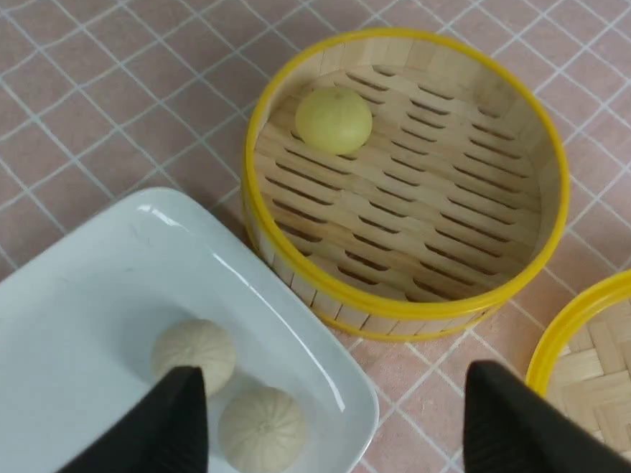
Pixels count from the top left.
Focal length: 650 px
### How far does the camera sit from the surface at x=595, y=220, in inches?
That's 20.3 in.

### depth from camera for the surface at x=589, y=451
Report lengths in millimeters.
Its depth is about 84 mm.

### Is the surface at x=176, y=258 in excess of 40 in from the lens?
No

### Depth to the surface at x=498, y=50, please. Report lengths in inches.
22.9 in from the camera.

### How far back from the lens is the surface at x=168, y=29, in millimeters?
The camera is 553 mm from the surface at x=168, y=29.

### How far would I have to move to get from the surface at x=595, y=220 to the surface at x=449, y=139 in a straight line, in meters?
I get 0.132 m.

